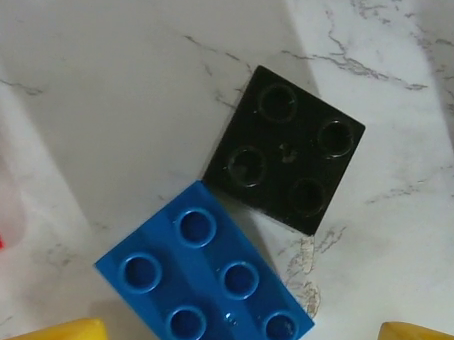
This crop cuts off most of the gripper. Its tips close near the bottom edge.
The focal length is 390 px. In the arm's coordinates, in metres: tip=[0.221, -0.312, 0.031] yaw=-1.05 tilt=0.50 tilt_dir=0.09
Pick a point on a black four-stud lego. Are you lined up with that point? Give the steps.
Black four-stud lego: pixel (285, 149)
Going straight down, the gripper lands at: (242, 339)
Gap right in the picture: about 0.010 m
Gap up in the picture: about 0.046 m
Picture right, in the arm's axes = (cos(yaw), sin(yaw)) = (cos(-1.05), sin(-1.05)) = (0.498, -0.867)
Picture up, in the arm's axes = (-sin(yaw), cos(yaw)) = (0.867, 0.498)
Move = gap right * picture right + gap up * picture up = 0.010 * (0.498, -0.867) + 0.046 * (0.867, 0.498) = (0.045, 0.014) m
Goal = tip + move = (0.221, -0.312) + (0.045, 0.014) = (0.266, -0.298) m
Distance to move = sqrt(0.045^2 + 0.014^2) = 0.047 m
Lined up (within 0.02 m)? 0.047 >= 0.02, so no
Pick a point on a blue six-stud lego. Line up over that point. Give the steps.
Blue six-stud lego: pixel (205, 292)
Going straight down, the gripper lands at: (242, 339)
Gap right in the picture: about -0.009 m
Gap up in the picture: about 0.012 m
Picture right, in the arm's axes = (cos(yaw), sin(yaw)) = (cos(-1.05), sin(-1.05)) = (0.498, -0.867)
Picture up, in the arm's axes = (-sin(yaw), cos(yaw)) = (0.867, 0.498)
Move = gap right * picture right + gap up * picture up = -0.009 * (0.498, -0.867) + 0.012 * (0.867, 0.498) = (0.006, 0.014) m
Goal = tip + move = (0.221, -0.312) + (0.006, 0.014) = (0.227, -0.298) m
Distance to move = sqrt(0.006^2 + 0.014^2) = 0.015 m
Lined up before the move (within 0.02 m)? 0.015 < 0.02, so yes
